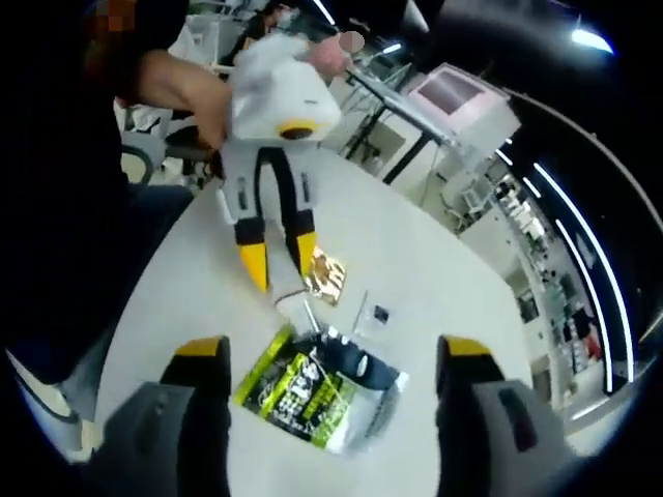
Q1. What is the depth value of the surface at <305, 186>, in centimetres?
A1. Close to 18.8 centimetres.

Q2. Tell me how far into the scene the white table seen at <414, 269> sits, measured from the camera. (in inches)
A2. 14.1 inches from the camera.

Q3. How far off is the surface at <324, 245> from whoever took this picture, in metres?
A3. The depth is 0.279 metres.

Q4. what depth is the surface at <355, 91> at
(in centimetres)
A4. 131.2 centimetres, roughly.

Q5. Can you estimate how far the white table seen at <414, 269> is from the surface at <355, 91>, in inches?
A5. They're about 59.7 inches apart.

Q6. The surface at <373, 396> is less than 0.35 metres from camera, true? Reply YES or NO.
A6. YES

